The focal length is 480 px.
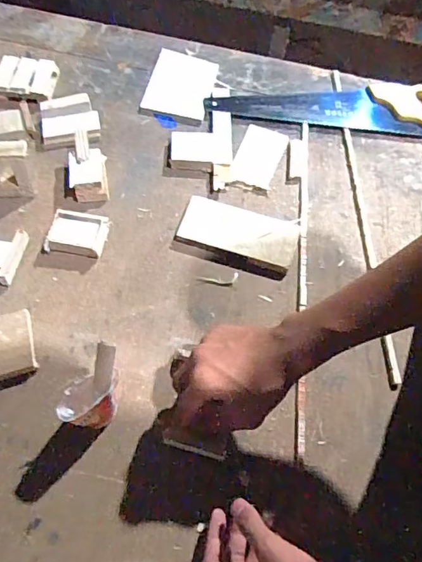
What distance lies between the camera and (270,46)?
1314 mm

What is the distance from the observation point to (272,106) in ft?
2.341

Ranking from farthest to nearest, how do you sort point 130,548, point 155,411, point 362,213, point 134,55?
point 134,55 → point 362,213 → point 155,411 → point 130,548

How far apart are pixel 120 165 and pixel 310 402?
1.326 feet

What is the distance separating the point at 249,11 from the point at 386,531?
122.7 cm

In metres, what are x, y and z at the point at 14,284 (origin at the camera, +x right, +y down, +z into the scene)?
(-0.238, 0.004, 0.573)

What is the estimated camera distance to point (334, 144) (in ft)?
2.312

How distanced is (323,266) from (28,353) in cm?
37.2

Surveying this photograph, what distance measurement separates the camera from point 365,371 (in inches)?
21.70

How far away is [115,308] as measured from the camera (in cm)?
57.1

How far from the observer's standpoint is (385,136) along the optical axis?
716mm

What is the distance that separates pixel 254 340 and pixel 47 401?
241 millimetres

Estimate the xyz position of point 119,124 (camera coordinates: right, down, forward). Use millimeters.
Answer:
(-136, -234, 698)

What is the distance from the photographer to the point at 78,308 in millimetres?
567

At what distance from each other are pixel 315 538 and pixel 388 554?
6.8 centimetres

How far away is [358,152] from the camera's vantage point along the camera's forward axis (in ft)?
2.309

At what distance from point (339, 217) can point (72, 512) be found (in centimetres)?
47.7

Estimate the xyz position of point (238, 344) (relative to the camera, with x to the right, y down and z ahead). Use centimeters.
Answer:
(2.5, 5.9, 44.7)

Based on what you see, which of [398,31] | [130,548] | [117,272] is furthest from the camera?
[398,31]

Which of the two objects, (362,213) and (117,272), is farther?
(362,213)

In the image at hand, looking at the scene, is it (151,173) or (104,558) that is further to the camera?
(151,173)

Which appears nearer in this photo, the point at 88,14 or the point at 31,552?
the point at 31,552

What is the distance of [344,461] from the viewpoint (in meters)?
0.516
